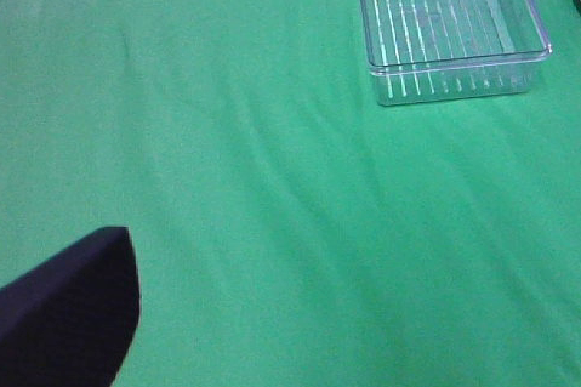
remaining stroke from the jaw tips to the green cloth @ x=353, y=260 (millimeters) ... 221
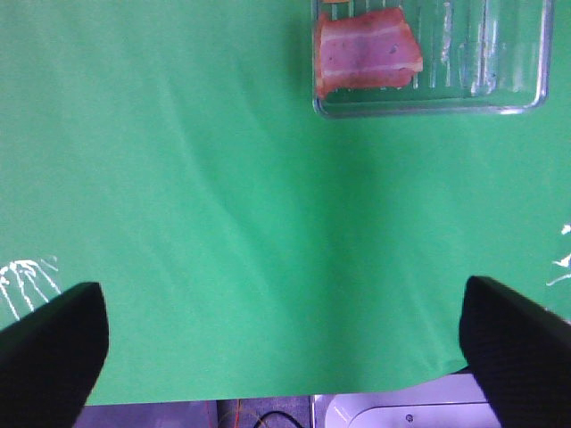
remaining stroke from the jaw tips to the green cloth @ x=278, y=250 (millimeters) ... 186
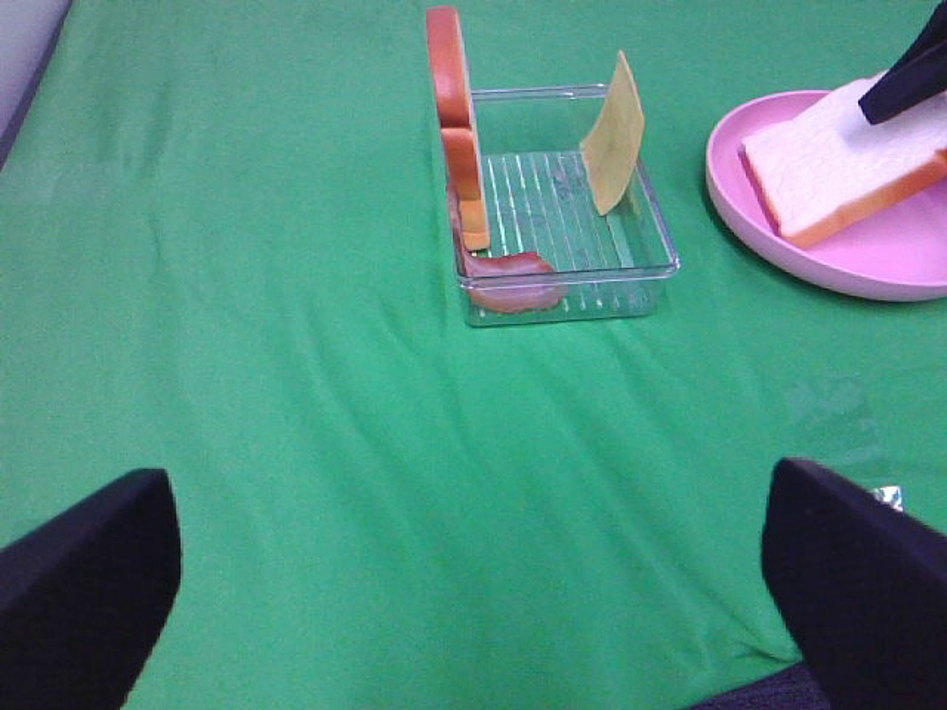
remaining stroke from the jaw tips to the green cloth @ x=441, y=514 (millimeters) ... 218
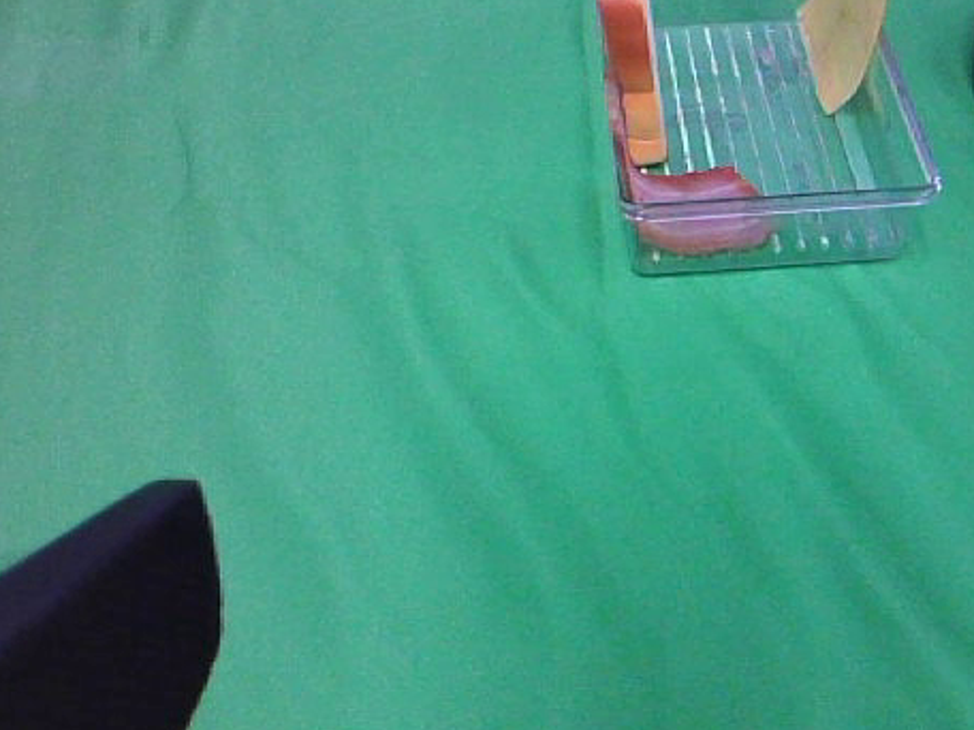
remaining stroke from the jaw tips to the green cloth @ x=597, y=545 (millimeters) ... 218
